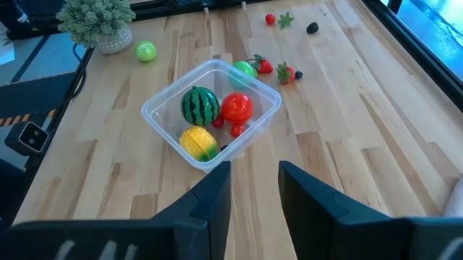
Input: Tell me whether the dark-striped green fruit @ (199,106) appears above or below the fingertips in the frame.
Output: above
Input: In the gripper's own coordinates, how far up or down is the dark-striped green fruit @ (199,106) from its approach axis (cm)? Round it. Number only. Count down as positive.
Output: 4
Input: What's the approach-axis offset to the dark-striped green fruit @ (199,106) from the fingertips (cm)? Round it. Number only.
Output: 26
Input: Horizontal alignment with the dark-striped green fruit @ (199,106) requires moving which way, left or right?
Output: left
